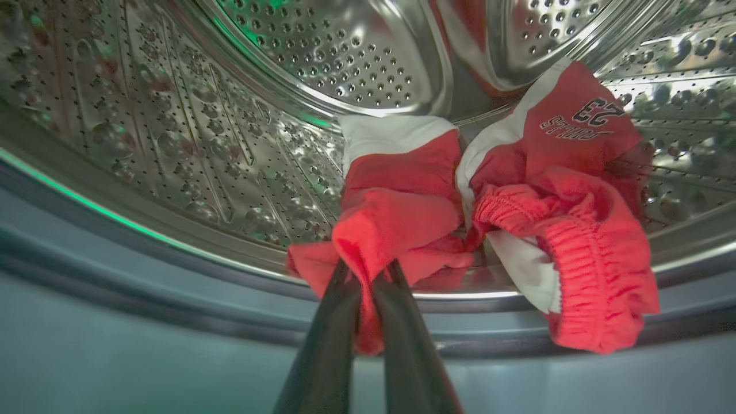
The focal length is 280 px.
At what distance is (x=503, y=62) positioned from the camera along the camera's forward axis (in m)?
0.304

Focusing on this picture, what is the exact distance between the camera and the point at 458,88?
328 mm

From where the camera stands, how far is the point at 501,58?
0.302 meters

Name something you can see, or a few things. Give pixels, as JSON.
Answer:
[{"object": "perforated steel drum", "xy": [322, 63]}, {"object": "clothes", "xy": [403, 213]}]

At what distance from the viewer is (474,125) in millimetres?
328

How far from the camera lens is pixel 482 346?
129 mm

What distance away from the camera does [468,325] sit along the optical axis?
13.4cm

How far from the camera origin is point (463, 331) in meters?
0.133

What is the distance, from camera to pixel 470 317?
135 mm
